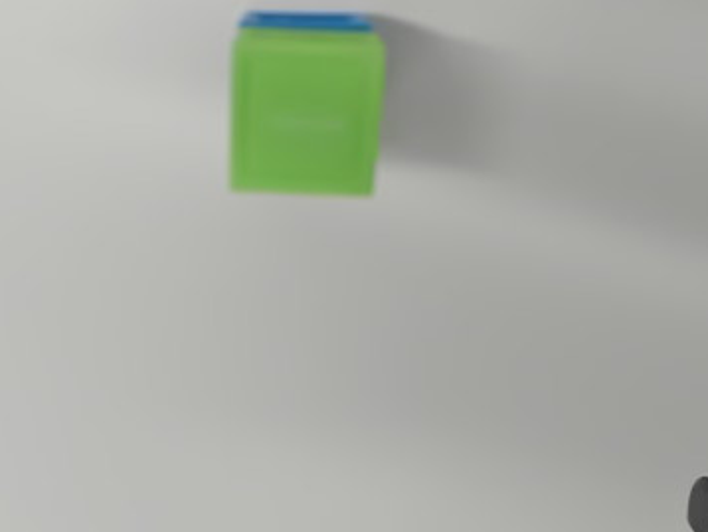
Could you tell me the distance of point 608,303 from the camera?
19.62 inches

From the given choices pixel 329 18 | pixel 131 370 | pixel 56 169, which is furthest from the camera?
pixel 131 370

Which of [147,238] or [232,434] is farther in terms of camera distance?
[232,434]

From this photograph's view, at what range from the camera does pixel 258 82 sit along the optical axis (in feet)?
1.156

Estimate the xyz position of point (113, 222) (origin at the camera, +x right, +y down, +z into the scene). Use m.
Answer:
(-0.115, -0.021, 0.475)

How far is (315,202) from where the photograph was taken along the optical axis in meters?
0.476

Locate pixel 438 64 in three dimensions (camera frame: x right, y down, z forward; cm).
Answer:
(3.8, -9.2, 45.8)

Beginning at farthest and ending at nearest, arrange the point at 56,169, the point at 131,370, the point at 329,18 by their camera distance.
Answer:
the point at 131,370 > the point at 56,169 > the point at 329,18

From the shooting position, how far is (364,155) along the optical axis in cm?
36.2

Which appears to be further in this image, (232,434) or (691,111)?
(232,434)

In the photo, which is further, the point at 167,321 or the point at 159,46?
the point at 167,321

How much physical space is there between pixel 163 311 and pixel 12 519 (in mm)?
142

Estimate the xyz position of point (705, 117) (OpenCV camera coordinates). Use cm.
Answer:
(16.2, -6.9, 47.1)

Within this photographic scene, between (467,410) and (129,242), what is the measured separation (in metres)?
0.189

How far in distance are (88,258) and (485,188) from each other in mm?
194

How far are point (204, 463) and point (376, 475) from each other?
89mm

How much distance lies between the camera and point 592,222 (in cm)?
48.5

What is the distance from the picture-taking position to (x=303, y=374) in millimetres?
504

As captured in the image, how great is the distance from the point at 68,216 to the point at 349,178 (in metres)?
0.173

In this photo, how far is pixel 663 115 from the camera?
470 mm

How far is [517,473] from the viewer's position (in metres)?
0.526

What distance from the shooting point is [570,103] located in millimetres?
467
